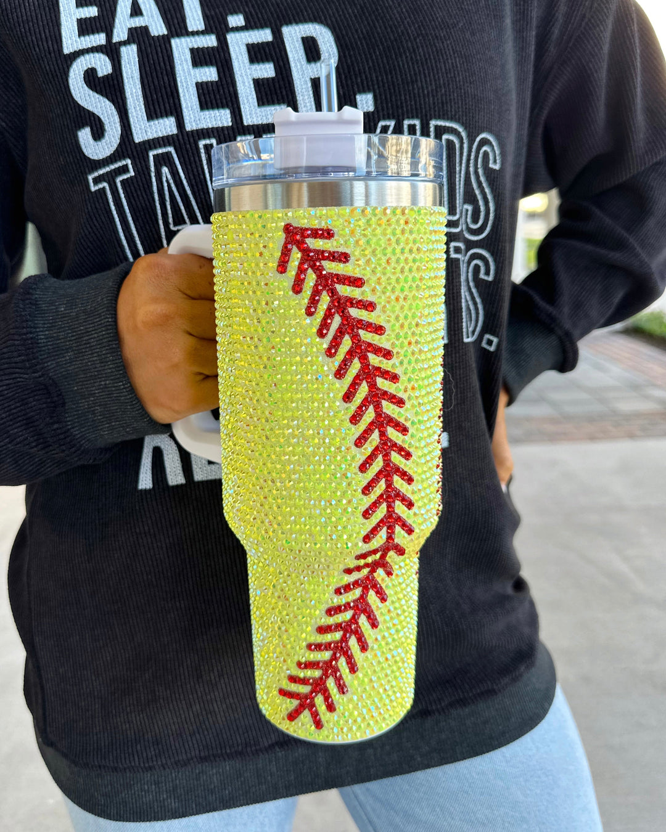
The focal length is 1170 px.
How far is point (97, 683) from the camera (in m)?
0.703
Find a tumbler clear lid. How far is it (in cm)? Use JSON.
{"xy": [327, 158], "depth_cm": 47.5}
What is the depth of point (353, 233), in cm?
47.9
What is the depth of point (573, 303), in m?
0.872
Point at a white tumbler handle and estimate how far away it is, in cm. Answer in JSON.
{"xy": [197, 423], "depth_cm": 59.6}
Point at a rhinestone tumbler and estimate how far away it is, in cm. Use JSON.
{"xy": [330, 407], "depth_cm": 49.4}
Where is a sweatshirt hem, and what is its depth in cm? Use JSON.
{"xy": [312, 760], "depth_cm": 72.2}
